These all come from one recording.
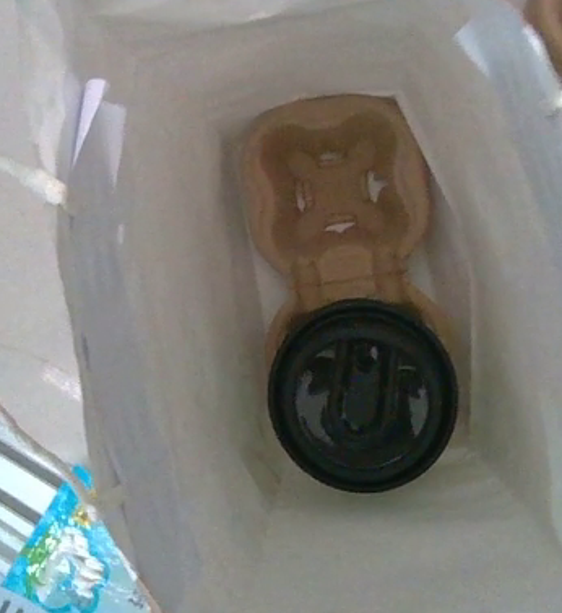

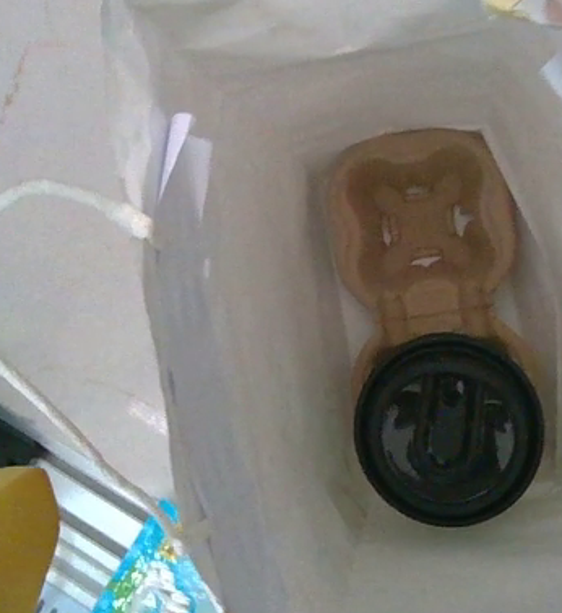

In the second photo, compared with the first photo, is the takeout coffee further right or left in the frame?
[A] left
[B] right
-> B
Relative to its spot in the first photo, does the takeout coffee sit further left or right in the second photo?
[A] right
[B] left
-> A
